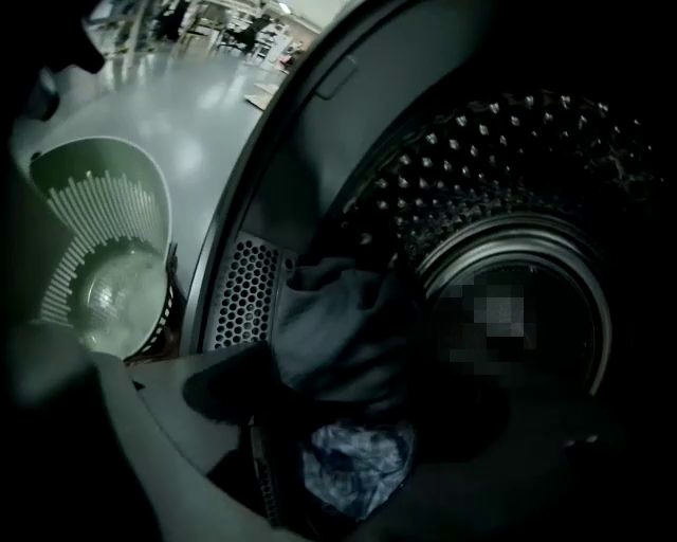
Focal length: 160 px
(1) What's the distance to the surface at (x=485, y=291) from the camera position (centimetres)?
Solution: Estimated at 27.6 cm.
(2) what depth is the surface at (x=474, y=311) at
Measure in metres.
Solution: The surface at (x=474, y=311) sits about 0.276 m away.
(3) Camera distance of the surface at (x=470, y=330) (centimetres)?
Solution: Close to 26.7 cm.
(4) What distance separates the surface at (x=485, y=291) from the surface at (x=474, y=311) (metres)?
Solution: My estimate is 0.052 m.
